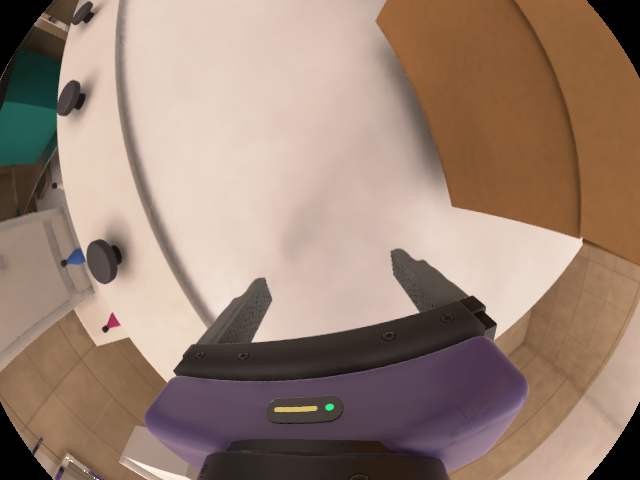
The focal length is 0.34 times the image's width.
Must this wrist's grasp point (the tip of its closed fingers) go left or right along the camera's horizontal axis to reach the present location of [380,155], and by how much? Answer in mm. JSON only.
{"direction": "right", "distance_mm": 54}

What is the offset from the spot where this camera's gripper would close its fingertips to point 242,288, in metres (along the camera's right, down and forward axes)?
(-0.093, 0.021, 0.041)

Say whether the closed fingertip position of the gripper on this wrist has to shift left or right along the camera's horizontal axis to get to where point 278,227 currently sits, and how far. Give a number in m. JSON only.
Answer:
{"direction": "left", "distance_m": 0.049}

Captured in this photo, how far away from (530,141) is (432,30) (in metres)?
0.100

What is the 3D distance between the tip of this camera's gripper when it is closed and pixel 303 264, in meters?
0.048

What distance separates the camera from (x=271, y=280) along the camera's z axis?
0.225 m

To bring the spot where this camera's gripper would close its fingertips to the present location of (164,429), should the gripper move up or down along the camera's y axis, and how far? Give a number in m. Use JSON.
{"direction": "down", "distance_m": 0.021}

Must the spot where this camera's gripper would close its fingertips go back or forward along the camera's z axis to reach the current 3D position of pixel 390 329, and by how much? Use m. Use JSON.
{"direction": "back", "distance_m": 0.118}

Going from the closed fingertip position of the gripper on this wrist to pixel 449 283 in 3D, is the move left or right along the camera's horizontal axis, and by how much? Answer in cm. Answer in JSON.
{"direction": "right", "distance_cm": 6.0}

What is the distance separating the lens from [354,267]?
0.230 meters

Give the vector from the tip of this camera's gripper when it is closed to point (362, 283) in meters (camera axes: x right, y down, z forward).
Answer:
(0.040, 0.017, 0.053)

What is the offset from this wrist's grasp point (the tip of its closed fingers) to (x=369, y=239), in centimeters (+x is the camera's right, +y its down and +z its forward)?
(4.4, -3.3, 4.2)

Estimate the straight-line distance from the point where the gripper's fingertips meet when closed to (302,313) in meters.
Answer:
0.081

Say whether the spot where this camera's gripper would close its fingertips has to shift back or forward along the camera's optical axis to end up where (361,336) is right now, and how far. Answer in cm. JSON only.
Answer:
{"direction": "back", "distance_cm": 11.8}

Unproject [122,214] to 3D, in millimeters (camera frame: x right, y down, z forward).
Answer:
(-226, -29, 173)

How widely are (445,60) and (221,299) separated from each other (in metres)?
0.307

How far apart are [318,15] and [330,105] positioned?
0.132m

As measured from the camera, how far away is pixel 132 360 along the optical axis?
90.9 cm

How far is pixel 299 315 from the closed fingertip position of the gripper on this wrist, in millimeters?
85

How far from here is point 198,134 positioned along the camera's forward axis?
0.588 ft
